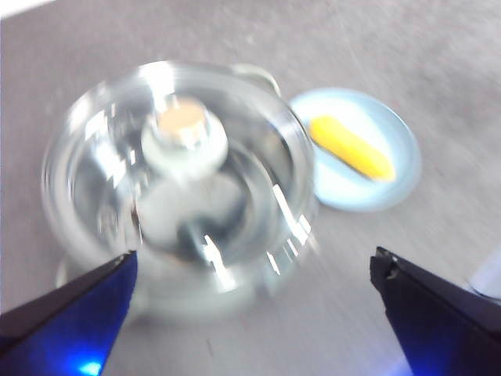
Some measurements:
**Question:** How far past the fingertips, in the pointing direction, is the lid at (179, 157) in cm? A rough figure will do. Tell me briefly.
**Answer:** Close to 17cm.

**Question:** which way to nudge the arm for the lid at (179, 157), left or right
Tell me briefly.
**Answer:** Should be left.

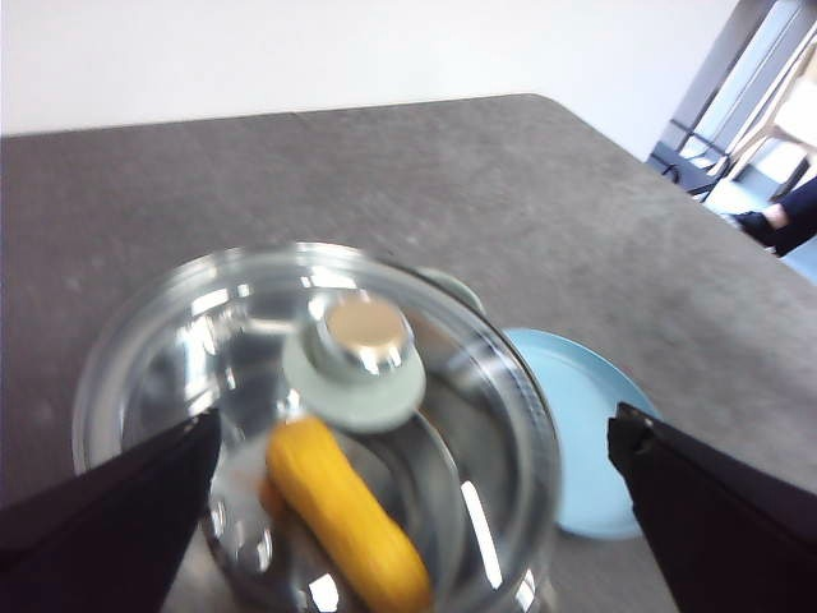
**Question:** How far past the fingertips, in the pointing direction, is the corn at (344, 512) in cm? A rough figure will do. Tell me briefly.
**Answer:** Close to 14cm.

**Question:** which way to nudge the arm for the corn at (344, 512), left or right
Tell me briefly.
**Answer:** Should be left.

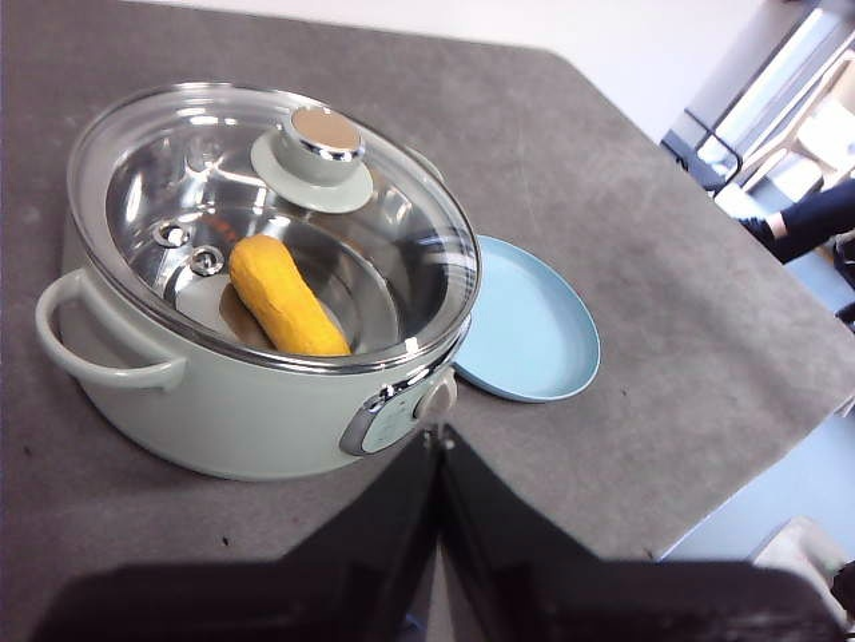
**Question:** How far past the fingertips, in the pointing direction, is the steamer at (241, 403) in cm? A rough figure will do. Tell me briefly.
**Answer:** Close to 16cm.

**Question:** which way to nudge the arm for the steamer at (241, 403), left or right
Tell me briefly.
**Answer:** Should be left.

